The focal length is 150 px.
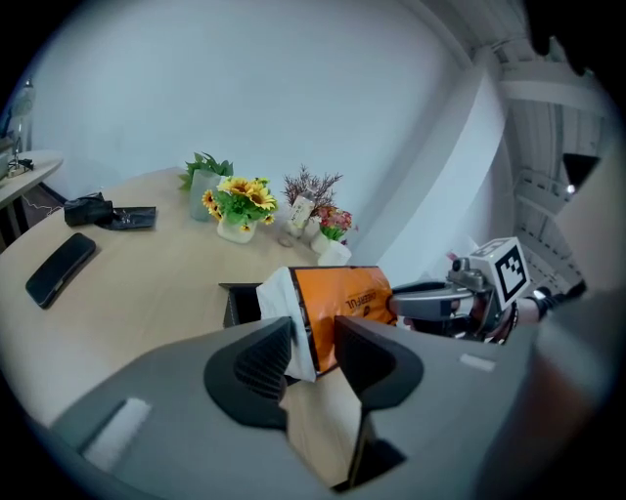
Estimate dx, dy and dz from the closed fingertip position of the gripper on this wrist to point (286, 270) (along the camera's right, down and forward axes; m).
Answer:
(-0.031, -0.035, 0.010)

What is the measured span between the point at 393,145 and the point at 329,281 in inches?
42.50

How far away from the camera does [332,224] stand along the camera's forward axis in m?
0.491

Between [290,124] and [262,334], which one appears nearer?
[262,334]

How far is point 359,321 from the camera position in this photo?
0.320 ft

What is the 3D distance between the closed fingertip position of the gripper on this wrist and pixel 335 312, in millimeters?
16

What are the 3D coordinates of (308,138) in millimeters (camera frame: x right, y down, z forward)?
(-25, -601, 697)

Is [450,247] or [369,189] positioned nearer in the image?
[369,189]

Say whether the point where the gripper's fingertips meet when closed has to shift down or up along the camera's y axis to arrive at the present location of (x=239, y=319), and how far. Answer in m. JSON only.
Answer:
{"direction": "down", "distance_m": 0.028}

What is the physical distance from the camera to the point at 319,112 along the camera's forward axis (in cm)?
62.9

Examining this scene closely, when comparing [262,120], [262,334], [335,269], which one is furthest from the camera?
[262,120]

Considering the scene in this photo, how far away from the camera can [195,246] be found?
0.974 feet

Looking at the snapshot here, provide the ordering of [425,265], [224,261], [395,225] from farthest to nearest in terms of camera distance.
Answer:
[425,265]
[395,225]
[224,261]

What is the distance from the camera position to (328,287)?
125mm

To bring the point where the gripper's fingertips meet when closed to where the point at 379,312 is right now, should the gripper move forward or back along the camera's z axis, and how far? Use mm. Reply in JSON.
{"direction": "forward", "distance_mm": 41}

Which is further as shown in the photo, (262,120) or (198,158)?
(262,120)

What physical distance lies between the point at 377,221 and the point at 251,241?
0.904 m

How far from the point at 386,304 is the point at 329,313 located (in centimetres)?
9.3

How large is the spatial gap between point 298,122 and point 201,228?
2.356ft

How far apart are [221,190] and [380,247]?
930 mm

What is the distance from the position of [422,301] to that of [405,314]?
2.6 centimetres

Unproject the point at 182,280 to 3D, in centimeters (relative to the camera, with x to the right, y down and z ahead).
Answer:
(-24.4, 6.2, 21.9)

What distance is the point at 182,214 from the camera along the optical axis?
34.9 centimetres

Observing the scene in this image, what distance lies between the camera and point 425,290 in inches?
7.09

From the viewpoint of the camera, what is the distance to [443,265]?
1.096 metres

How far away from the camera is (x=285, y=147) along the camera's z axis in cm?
70.5

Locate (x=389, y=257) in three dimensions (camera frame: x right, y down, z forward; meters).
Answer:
(0.510, 0.063, 0.919)
